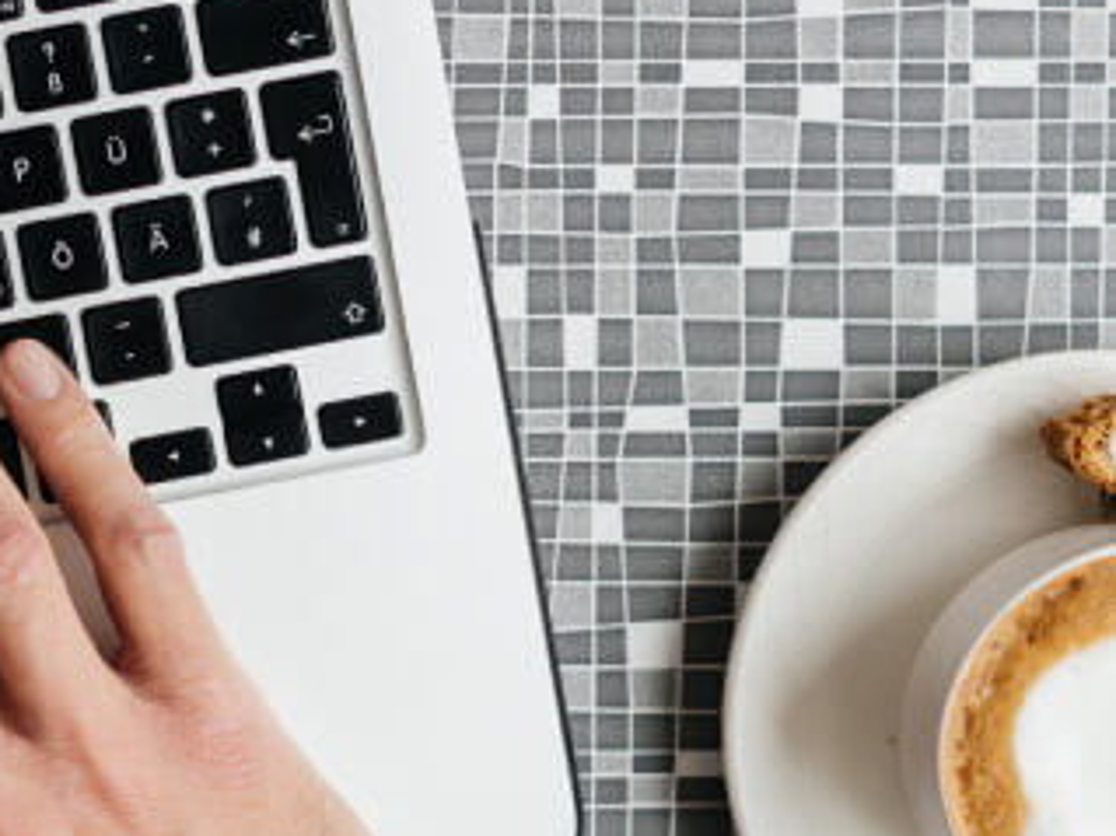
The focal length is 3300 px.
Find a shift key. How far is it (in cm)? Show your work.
Location: (278, 313)
Endpoints: (183, 330), (379, 292)
Span in pixels = √((379 − 183)² + (330 − 292)²) = 200 px
Actual span ≈ 3.9 cm
Distance from the camera = focal length × actual span / span in pixels = 3300 × 3.9 / 200 = 64.3 cm
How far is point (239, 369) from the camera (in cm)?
64.7
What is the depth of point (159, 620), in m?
0.65
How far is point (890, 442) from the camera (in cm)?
68.2
